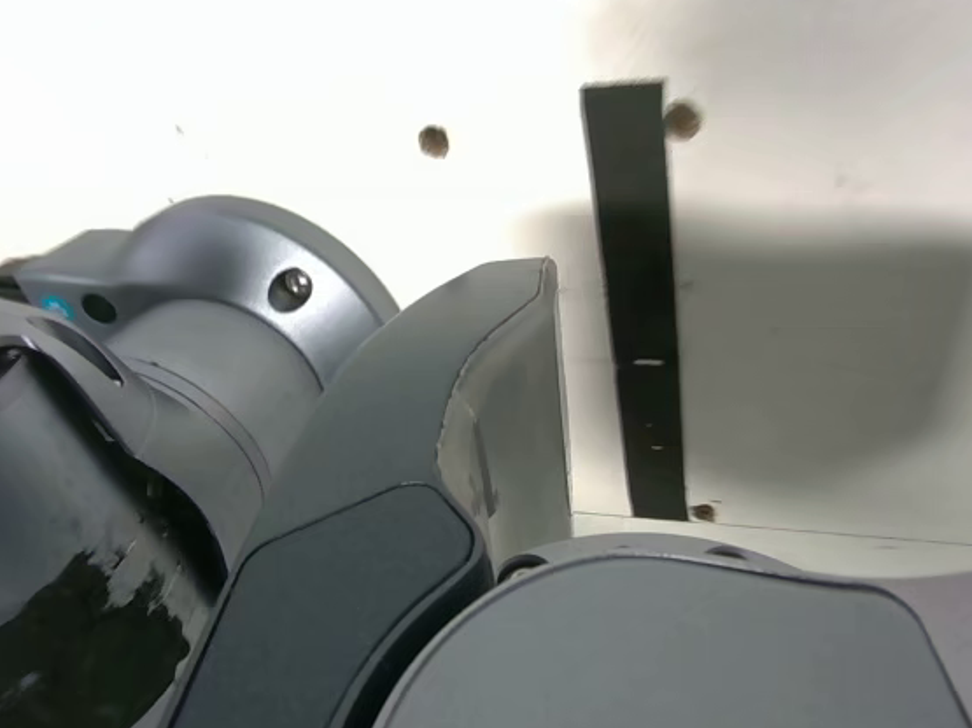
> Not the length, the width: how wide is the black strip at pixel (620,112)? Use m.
0.019m
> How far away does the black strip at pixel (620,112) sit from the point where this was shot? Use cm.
16.5cm
